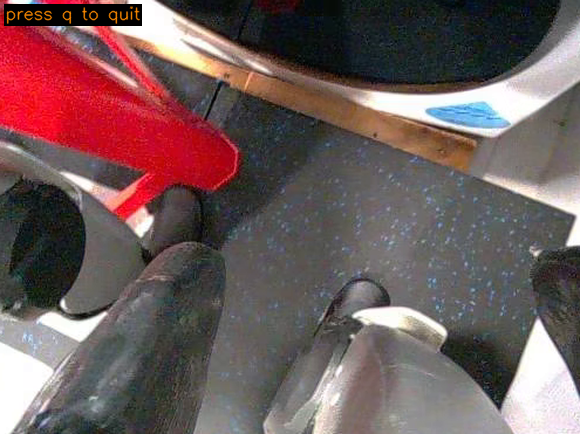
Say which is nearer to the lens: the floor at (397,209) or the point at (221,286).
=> the point at (221,286)
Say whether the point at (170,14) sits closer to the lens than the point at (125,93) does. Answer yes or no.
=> no
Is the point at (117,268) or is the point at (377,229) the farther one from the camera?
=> the point at (377,229)
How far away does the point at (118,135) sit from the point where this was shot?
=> about 434 mm
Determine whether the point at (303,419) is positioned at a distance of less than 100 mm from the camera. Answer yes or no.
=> no
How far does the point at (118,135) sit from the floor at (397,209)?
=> about 346 mm
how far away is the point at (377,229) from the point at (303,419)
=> about 414 mm
